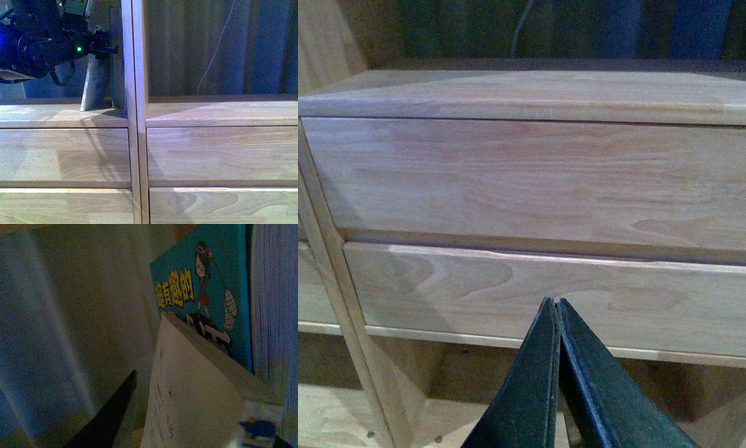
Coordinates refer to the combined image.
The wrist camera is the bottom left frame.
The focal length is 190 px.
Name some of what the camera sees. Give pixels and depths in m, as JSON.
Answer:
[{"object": "white paperback", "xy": [195, 397], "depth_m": 0.075}]

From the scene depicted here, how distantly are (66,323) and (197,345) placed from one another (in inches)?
14.16

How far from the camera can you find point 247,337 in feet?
0.239

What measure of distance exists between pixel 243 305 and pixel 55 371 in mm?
421

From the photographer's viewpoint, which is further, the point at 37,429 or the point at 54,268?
the point at 37,429

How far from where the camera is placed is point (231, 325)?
3.14 inches

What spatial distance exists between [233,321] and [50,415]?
47.4cm

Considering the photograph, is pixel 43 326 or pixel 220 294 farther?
pixel 43 326

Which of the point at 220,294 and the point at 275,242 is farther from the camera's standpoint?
the point at 220,294

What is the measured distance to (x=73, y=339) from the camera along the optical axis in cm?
39.6

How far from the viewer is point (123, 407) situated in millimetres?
78

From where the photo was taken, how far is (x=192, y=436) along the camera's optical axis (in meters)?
0.075

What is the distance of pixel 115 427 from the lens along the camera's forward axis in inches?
2.79

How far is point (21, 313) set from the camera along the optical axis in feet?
1.188

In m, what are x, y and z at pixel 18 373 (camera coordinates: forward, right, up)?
(0.388, -0.275, -0.074)

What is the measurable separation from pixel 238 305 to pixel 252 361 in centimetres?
2.4

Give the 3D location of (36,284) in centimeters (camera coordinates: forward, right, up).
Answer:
(35.3, -21.5, 10.3)

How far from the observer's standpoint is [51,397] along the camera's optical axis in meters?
0.417
